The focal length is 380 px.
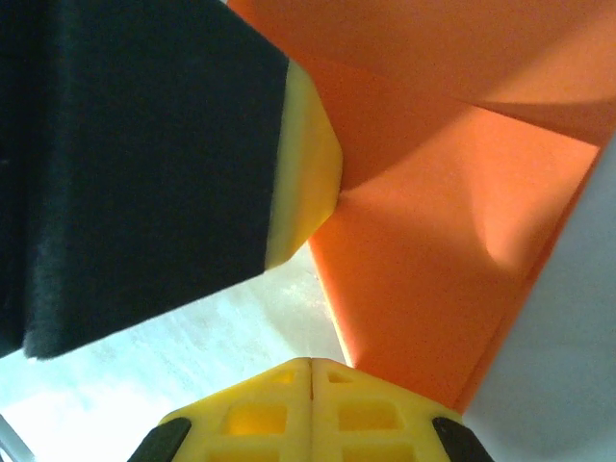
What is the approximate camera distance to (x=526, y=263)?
79mm

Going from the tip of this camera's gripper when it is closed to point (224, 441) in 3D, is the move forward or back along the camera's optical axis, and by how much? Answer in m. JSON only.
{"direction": "back", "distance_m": 0.035}

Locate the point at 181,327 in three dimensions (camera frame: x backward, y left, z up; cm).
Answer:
(-13.9, 4.7, -3.4)

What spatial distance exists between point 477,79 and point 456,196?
0.03m

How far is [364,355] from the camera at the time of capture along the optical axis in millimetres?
101

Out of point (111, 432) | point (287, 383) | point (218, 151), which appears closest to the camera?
point (218, 151)

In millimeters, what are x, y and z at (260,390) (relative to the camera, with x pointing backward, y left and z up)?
(-73, 9, -30)

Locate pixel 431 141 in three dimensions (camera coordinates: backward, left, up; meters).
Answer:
(-0.085, -0.028, 0.021)

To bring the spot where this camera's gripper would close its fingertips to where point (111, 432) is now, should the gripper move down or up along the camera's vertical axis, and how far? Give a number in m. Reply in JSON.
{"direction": "down", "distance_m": 0.056}

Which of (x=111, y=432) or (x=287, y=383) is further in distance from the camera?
(x=111, y=432)

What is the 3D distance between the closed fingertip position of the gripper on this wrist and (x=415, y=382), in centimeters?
2.6

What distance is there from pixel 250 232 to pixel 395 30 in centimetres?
6.0

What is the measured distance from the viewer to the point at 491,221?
0.08 metres

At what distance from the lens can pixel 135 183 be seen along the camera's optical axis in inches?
2.02

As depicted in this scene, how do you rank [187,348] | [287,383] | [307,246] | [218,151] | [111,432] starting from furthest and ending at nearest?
[111,432], [187,348], [307,246], [287,383], [218,151]

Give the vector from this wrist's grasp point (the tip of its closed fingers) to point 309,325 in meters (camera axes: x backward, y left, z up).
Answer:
(-0.017, 0.000, 0.009)

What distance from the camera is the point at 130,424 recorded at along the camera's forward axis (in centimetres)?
16.5

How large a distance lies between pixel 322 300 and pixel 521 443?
57 millimetres

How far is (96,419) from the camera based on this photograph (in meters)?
0.18

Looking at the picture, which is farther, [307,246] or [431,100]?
[307,246]

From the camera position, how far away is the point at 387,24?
0.288 ft

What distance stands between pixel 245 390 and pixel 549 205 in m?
0.07

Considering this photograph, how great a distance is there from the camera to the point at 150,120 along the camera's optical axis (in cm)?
5.1

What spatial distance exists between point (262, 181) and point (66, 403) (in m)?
0.20

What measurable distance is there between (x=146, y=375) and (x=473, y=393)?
0.12 m

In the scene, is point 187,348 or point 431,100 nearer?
point 431,100

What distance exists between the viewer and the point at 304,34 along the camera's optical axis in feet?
0.32
